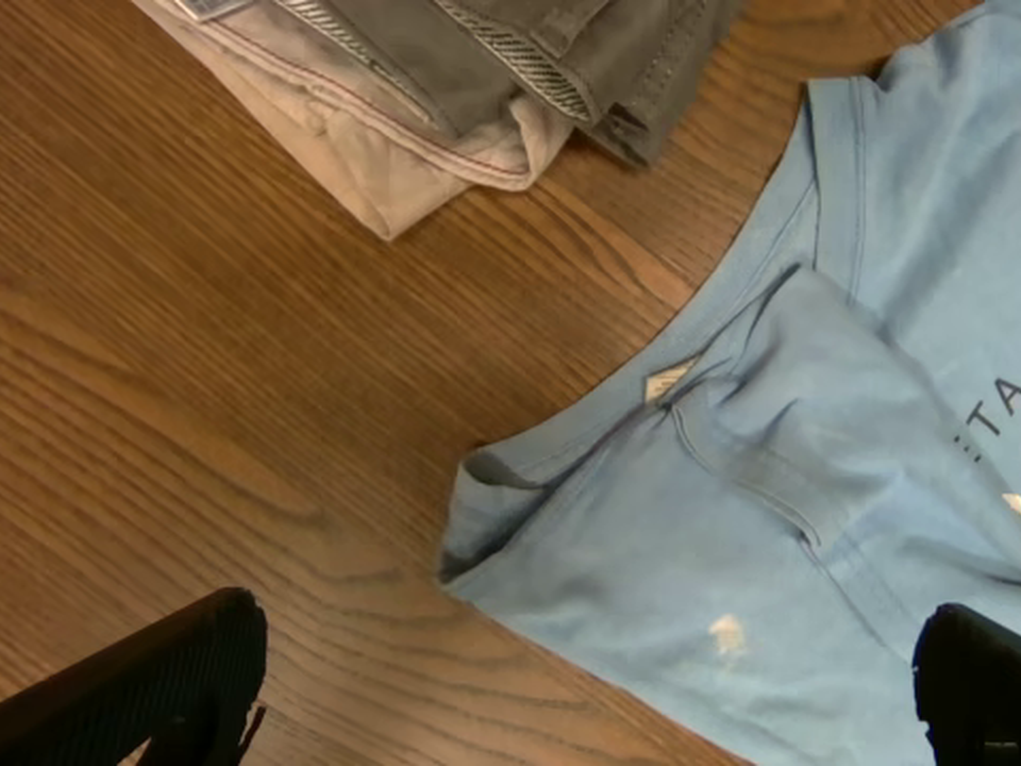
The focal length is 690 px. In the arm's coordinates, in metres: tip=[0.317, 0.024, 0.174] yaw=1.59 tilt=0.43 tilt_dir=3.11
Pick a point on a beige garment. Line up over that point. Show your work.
Beige garment: at (349, 126)
Where the gripper would land: (581, 455)
Error right in the picture ≈ -0.084 m
Error up in the picture ≈ 0.121 m
Picture right, in the arm's axes = (cos(yaw), sin(yaw)) = (cos(1.59), sin(1.59)) = (-0.019, 1.000)
Picture up, in the arm's axes = (-sin(yaw), cos(yaw)) = (-1.000, -0.019)
Move = error right × picture right + error up × picture up = -0.084 × (-0.019, 1.000) + 0.121 × (-1.000, -0.019) = (-0.119, -0.086) m
New position = tip + move = (0.317, 0.024) + (-0.119, -0.086) = (0.198, -0.062) m
Distance to move = √((-0.119)² + (-0.086)²) = 0.147 m
Lined up to begin with (within 0.02 m)? 0.147 ≥ 0.02, so no
